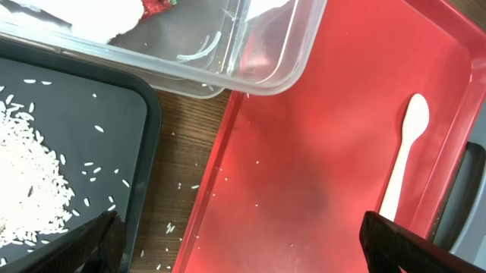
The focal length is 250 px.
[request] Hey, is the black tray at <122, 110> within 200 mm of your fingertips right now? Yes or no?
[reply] Yes
